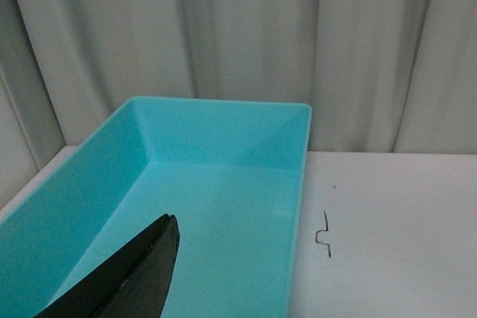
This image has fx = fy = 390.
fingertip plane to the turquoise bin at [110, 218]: 0.274 metres
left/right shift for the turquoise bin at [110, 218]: Left: 0.227 metres
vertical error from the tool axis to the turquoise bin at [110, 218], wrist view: Down: 0.247 metres
